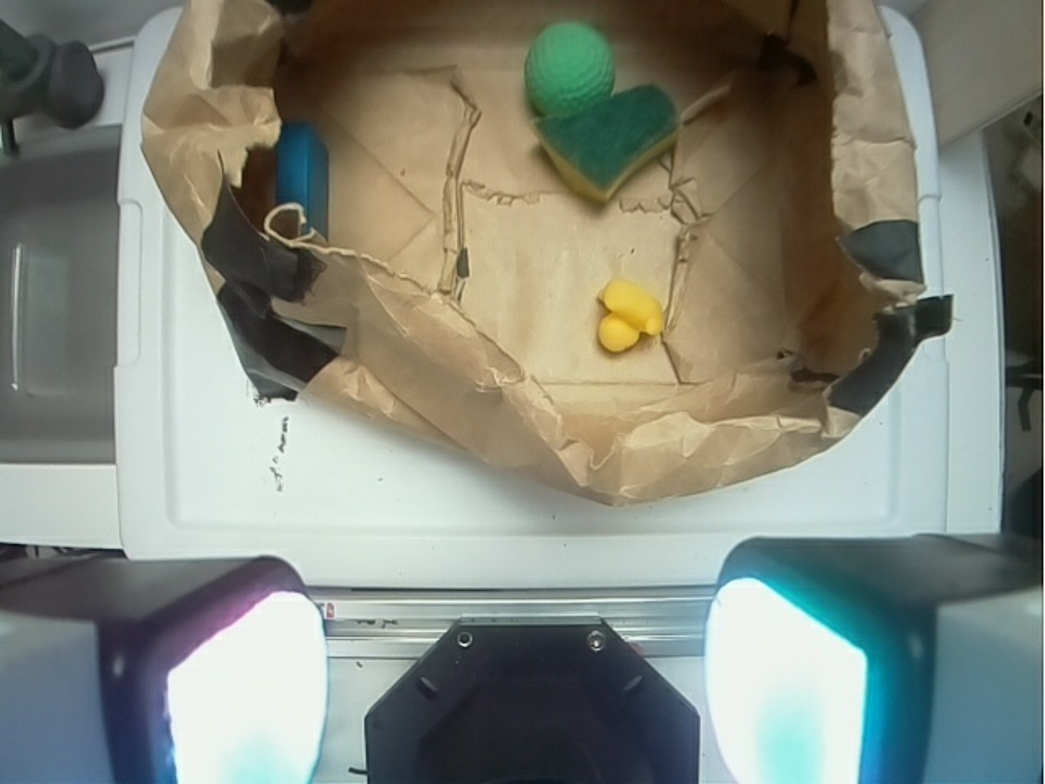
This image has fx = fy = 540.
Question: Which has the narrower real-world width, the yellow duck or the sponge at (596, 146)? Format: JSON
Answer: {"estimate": "yellow duck"}

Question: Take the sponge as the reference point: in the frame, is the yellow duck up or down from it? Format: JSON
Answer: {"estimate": "down"}

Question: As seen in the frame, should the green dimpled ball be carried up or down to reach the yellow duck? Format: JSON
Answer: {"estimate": "down"}

